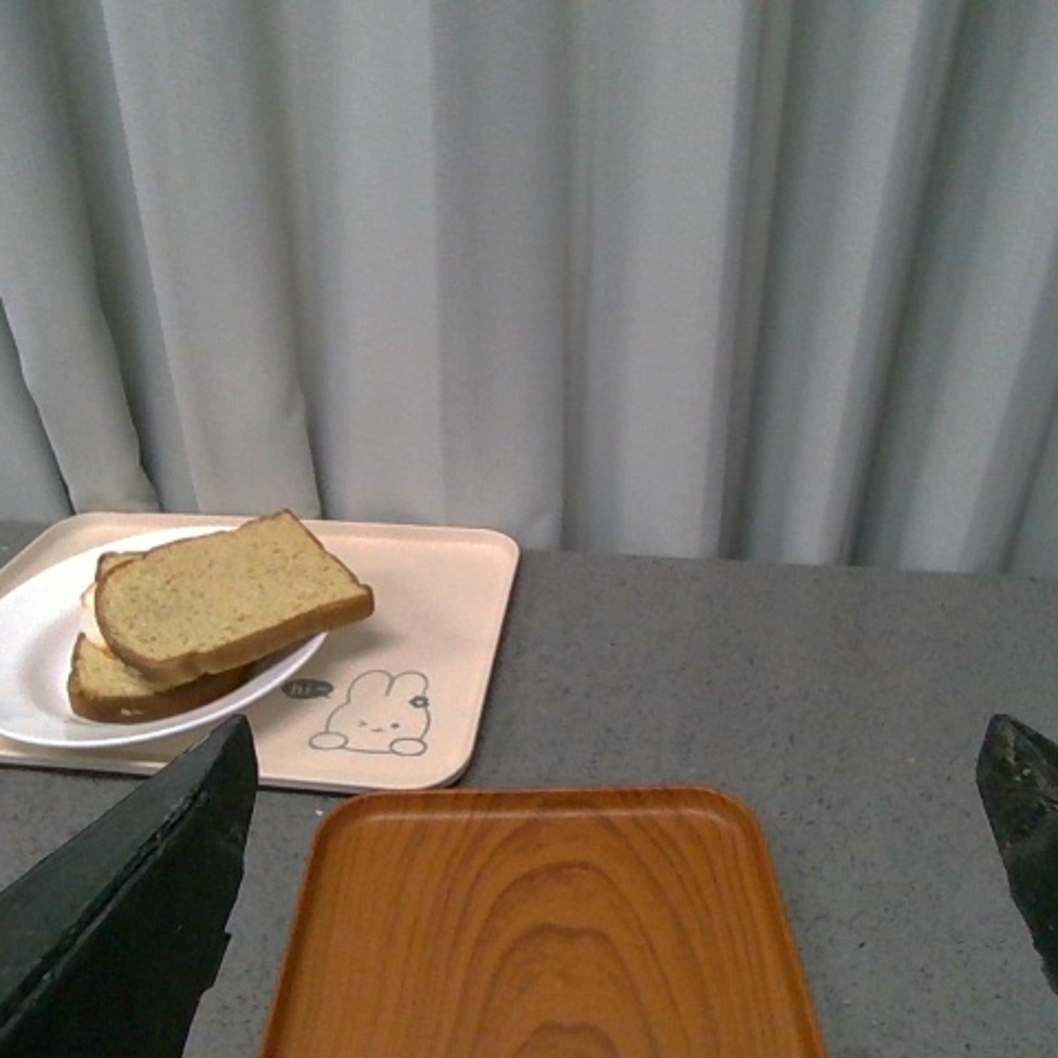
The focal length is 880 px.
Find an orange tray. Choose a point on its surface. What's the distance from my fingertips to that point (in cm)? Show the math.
Where the fingertips would meet: pixel (596, 736), depth ≈ 10.0 cm
Orange tray: pixel (479, 924), depth ≈ 40.4 cm
Ahead = object depth - fingertip depth = 40.4 - 10.0 = 30.4 cm
Right of the fingertips ≈ -3.0 cm
Down from the fingertips ≈ 15.6 cm
Straight-line distance = √(ahead² + right² + down²) = √(30.4² + (-3.0)² + 15.6²) = 34.3 cm
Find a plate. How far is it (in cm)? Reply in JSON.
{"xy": [14, 655], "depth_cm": 57.7}
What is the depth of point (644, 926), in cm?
40.1
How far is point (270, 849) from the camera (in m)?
0.446
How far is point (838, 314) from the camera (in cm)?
59.8
